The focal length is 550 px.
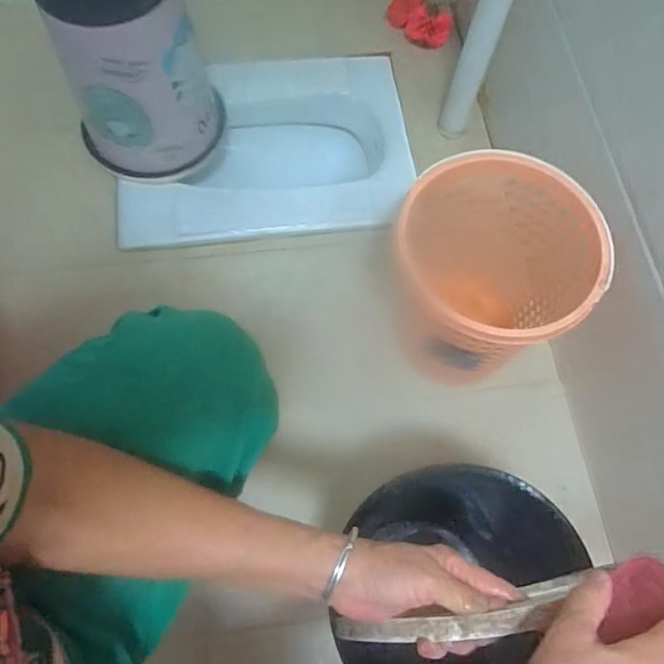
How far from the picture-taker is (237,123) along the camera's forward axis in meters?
1.198

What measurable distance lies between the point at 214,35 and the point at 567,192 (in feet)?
3.311

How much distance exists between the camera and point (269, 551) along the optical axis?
1.149 ft

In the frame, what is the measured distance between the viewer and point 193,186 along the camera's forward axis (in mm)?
1062

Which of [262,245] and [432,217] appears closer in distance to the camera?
[432,217]

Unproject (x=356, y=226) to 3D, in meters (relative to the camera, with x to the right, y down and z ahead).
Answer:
(0.044, -0.188, 1.029)

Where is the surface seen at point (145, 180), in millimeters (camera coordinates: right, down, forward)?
(-341, -272, 1040)

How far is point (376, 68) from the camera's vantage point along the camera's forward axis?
120.6 centimetres

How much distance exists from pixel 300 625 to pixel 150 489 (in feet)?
1.663

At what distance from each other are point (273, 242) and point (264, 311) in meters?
0.146

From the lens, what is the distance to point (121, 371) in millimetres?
379

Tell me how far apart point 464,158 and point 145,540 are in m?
0.609

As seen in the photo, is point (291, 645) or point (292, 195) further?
point (292, 195)

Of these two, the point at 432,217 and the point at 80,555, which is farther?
the point at 432,217

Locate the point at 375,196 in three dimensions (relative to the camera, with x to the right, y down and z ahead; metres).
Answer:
(0.081, -0.247, 1.057)

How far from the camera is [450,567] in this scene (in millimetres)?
366

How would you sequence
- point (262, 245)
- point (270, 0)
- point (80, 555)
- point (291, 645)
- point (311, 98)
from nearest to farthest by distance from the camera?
point (80, 555)
point (291, 645)
point (262, 245)
point (311, 98)
point (270, 0)

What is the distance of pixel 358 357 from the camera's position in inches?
35.27

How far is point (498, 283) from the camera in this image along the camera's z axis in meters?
0.899

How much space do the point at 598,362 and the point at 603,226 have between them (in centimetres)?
22.6

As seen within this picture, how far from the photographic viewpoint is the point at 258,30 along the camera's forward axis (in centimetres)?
141.2

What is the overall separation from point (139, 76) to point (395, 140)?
53.8 cm

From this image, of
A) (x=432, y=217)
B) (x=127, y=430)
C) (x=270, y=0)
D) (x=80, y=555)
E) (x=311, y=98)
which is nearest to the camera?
(x=80, y=555)
